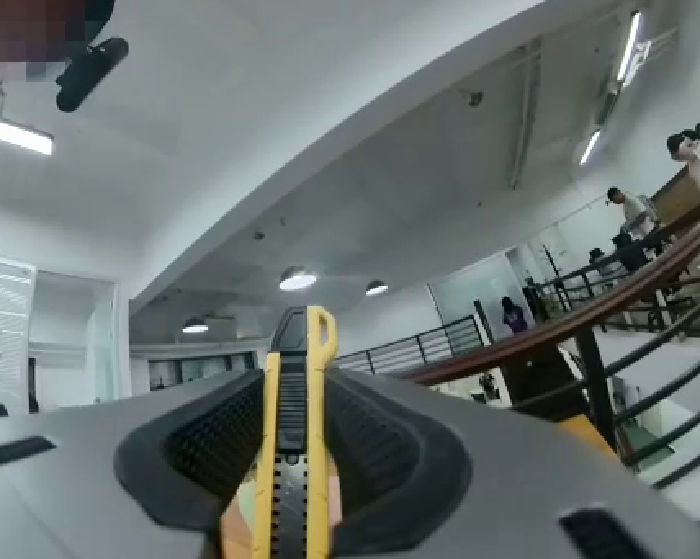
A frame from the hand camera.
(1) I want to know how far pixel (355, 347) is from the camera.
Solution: That's 8.01 metres.
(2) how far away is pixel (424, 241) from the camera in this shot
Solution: 6.65 metres, roughly.
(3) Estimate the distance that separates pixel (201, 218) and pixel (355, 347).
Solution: Somewhere around 7.03 metres.
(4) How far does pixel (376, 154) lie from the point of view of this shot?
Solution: It's roughly 3.47 metres from the lens.
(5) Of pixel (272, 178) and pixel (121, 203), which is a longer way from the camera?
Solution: Farther: pixel (121, 203)
